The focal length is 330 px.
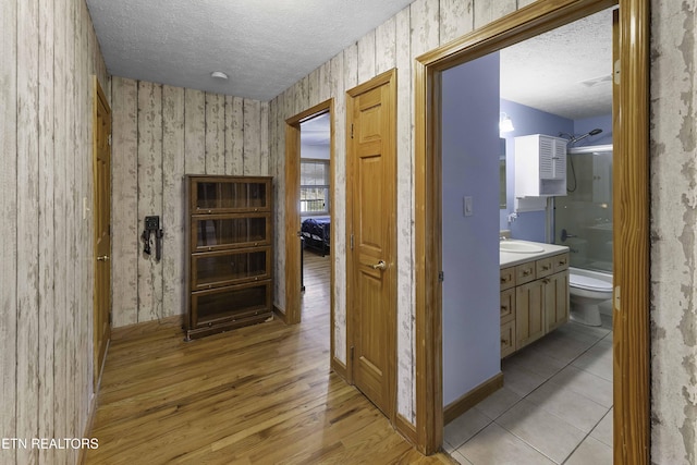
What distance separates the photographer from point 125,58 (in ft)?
8.51

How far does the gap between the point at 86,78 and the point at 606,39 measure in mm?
3365

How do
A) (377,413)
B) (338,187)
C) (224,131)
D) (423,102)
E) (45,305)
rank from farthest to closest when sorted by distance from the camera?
(224,131), (338,187), (377,413), (423,102), (45,305)

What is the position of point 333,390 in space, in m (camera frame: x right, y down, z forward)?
(-0.10, 1.10, 2.31)

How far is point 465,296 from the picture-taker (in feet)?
6.75

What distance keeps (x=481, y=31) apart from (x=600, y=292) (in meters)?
2.95

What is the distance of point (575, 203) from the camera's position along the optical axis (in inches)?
174

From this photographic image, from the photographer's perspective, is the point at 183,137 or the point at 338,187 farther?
the point at 183,137

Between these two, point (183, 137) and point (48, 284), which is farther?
point (183, 137)

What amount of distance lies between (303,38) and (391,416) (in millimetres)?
2462

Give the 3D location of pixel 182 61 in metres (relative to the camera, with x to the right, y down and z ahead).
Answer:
(-1.32, -1.36, 2.65)

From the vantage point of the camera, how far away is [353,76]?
2.28 metres

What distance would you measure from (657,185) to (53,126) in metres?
2.01

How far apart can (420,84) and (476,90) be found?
550 mm

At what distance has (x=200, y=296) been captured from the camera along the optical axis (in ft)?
10.7

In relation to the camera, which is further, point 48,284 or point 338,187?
point 338,187

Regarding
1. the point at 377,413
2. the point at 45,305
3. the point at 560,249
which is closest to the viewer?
the point at 45,305

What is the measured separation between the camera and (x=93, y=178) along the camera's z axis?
2084mm

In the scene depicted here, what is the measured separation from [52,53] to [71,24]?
1.49ft

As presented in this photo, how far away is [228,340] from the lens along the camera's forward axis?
10.2 ft

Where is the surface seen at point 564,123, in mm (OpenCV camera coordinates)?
(2869, -1445, 4422)

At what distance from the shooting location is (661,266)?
957 mm

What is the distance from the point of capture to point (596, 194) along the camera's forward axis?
4.30 m
